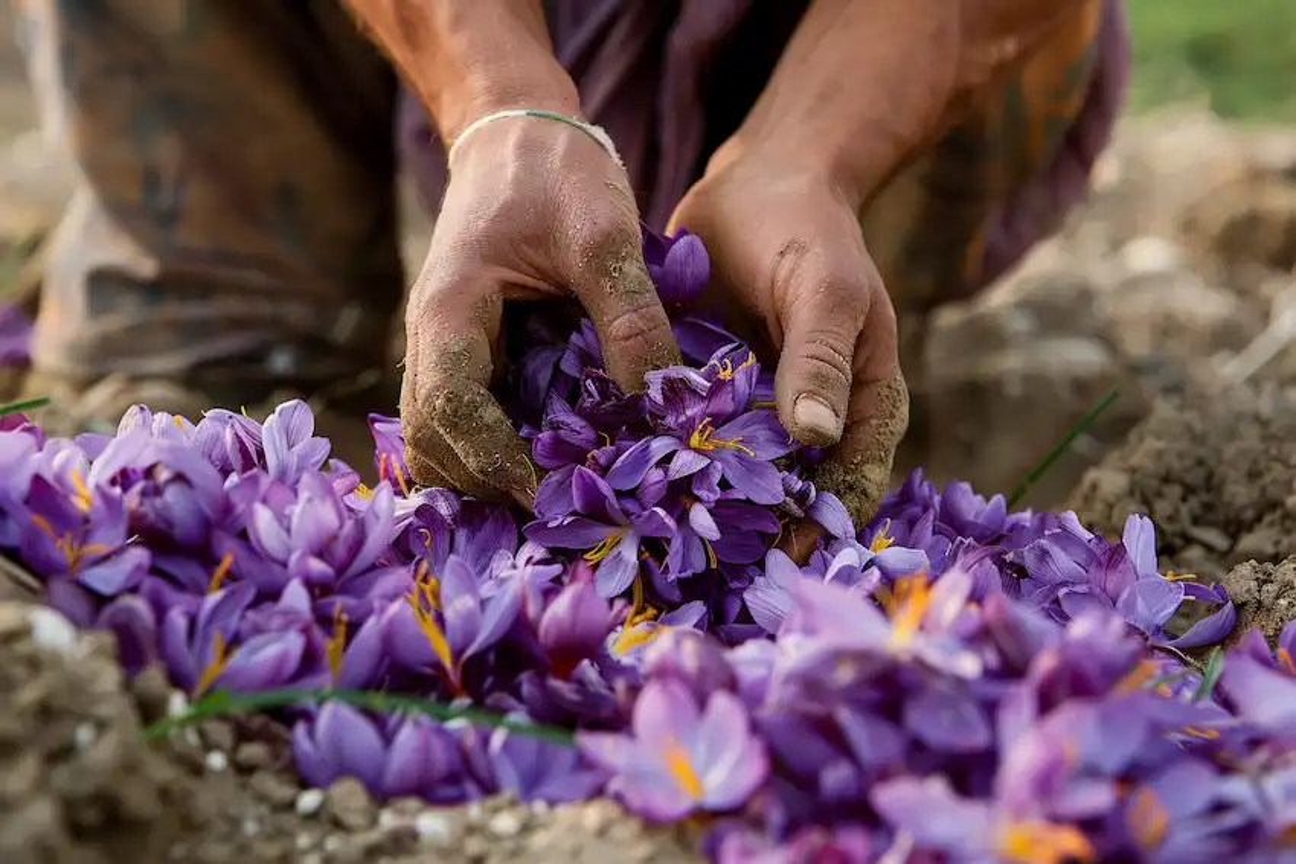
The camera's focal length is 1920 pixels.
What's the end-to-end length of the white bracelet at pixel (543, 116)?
6.4 centimetres
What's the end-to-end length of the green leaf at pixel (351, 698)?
13.6 centimetres
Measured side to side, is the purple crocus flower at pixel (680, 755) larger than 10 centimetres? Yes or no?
No
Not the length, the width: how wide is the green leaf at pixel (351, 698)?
0.4 centimetres
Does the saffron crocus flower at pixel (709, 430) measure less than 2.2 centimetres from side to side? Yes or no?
No
